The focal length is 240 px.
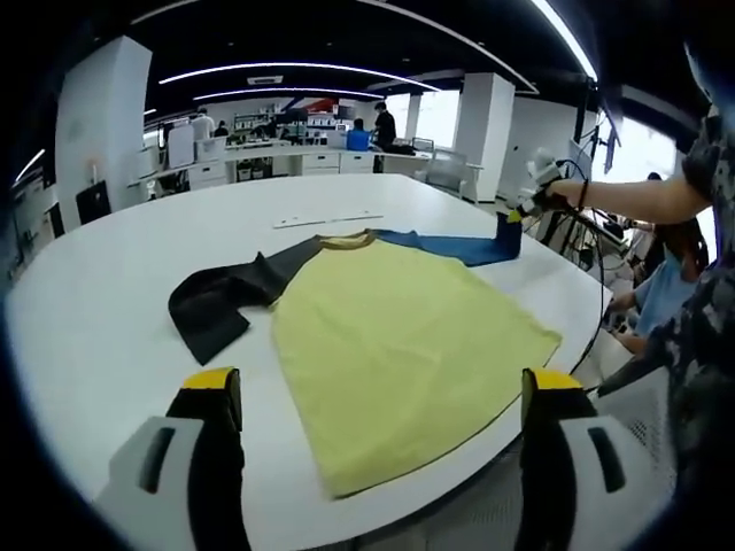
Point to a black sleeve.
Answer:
[218,304]

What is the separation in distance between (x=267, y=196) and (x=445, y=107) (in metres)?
5.846

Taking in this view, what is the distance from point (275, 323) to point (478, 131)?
477.5cm

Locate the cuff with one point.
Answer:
(507, 233)

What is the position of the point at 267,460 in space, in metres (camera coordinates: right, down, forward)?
(-0.095, 0.163, 0.143)

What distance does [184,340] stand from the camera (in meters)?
0.222

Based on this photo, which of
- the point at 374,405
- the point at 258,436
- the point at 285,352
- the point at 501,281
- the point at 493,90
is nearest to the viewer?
the point at 258,436

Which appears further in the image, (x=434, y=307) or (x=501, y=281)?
(x=501, y=281)

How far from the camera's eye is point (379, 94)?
595.8 centimetres

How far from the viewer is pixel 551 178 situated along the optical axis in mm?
367

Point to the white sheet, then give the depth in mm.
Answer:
[322,219], 583 mm

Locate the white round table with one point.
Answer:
(92, 297)

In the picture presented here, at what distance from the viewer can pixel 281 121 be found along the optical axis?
15.284ft

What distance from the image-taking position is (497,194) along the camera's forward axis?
477.5 cm

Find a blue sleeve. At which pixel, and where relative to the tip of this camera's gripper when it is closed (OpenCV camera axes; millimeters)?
[442, 246], offset (144, -104, 398)

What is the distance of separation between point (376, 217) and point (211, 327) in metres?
0.490

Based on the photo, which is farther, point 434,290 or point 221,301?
point 434,290

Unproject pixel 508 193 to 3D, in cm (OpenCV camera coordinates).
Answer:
(287.5, -171.2, 464.3)

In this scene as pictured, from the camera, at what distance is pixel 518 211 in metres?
0.454

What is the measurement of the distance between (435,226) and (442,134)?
5.630m

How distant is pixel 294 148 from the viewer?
251.4 cm

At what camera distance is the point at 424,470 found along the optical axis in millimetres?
154
